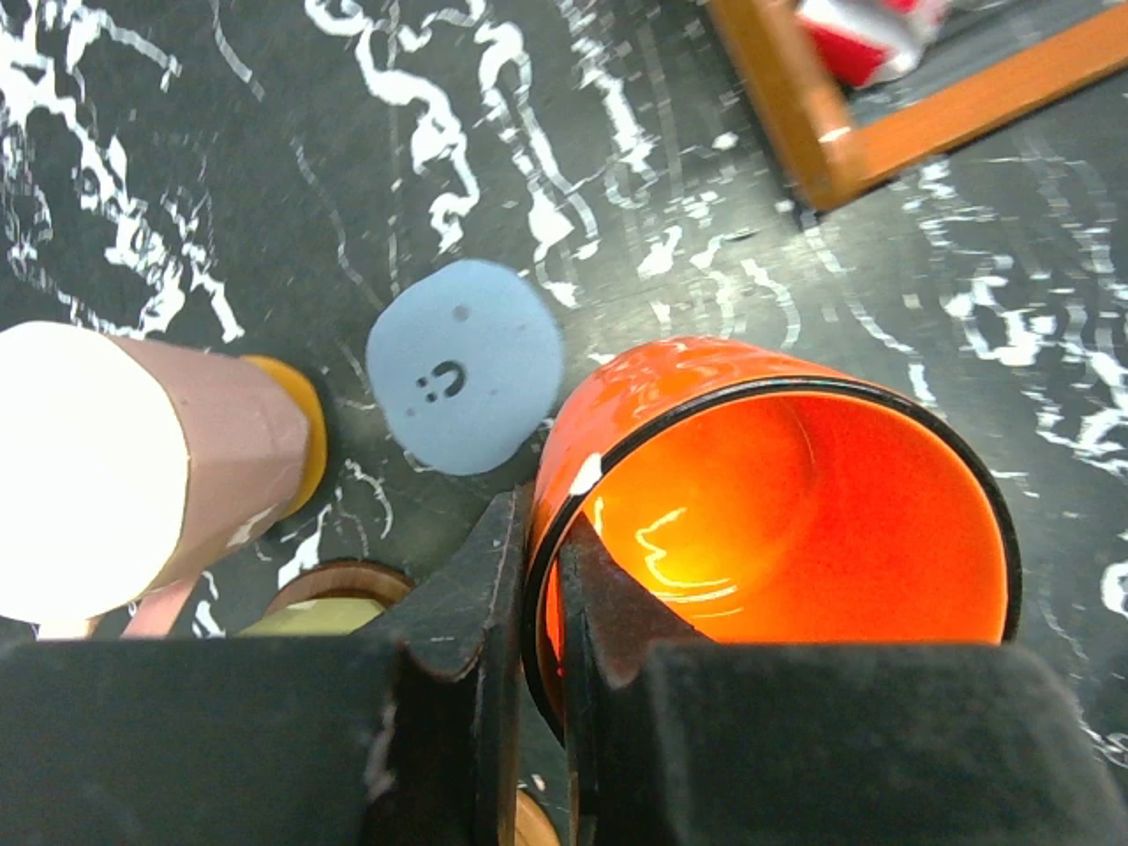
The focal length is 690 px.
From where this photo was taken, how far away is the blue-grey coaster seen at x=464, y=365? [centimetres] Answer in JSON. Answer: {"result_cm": 29.3}
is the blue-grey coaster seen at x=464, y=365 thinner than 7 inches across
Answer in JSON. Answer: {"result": true}
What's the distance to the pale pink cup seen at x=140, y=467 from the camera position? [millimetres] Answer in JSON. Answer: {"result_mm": 185}
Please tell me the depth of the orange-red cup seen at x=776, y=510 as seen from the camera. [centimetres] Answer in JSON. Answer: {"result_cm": 18.6}
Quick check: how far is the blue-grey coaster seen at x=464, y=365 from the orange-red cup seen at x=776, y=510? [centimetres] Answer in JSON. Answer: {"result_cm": 15.2}
